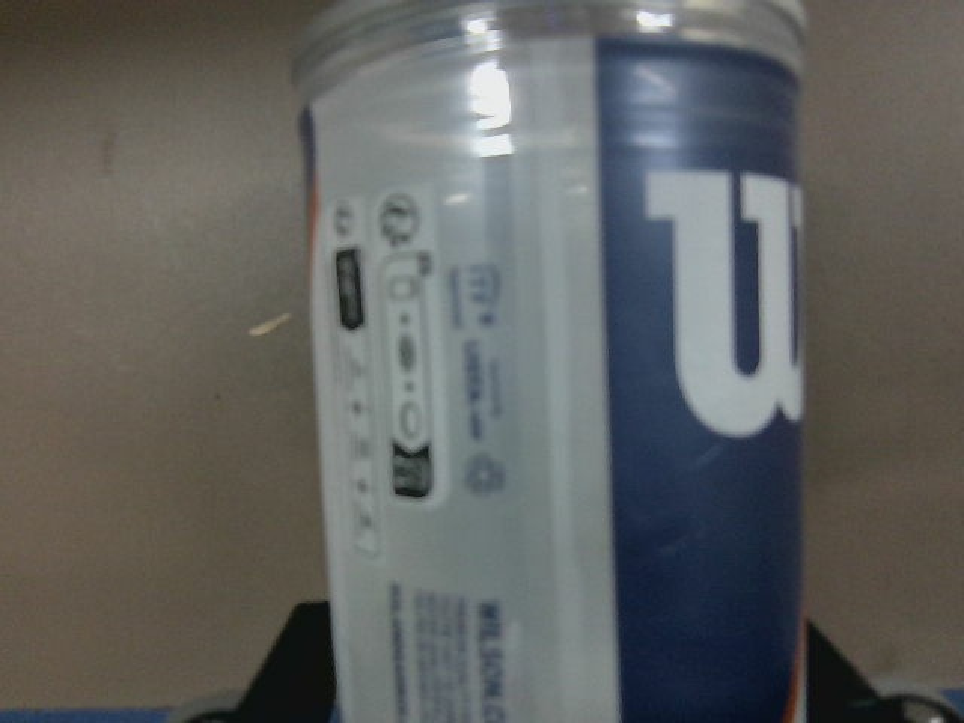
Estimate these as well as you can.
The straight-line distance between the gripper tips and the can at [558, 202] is 11.4 cm.
